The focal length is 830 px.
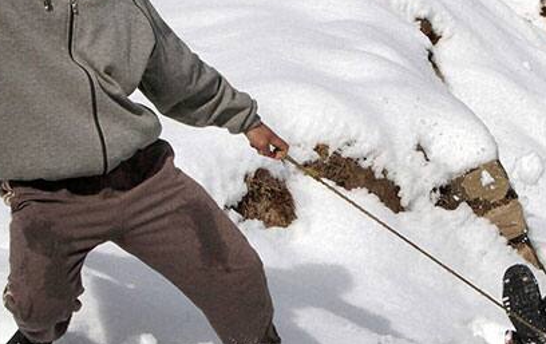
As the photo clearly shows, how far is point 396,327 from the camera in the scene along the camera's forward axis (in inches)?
181

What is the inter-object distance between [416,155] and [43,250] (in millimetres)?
3721

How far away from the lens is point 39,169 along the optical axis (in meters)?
2.83

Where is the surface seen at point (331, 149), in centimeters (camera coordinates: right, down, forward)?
(41, -16, 580)

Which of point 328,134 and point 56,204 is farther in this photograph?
point 328,134

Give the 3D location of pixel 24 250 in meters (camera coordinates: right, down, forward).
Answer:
(-0.84, 0.27, 2.98)

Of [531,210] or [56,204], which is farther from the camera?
[531,210]

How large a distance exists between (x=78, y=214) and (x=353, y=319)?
6.66 ft

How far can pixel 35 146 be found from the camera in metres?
2.82

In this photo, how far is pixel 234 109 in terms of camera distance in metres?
3.43

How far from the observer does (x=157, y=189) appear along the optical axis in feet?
9.96

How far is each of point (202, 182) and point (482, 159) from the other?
238 centimetres

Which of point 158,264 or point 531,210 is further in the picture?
point 531,210

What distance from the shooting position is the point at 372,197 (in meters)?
5.80

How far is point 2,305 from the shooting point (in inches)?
157

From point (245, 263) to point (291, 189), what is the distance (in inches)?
84.5

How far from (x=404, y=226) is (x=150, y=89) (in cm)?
304

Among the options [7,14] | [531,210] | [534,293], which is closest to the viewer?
[7,14]

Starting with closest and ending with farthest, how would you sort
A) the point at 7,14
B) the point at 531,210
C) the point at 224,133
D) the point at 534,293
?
the point at 7,14 → the point at 534,293 → the point at 224,133 → the point at 531,210

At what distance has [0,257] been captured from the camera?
4.53 meters

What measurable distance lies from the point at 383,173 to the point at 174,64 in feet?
9.89

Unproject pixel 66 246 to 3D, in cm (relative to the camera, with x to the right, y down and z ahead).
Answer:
(-71, 26, 301)

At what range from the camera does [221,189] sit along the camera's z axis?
515cm
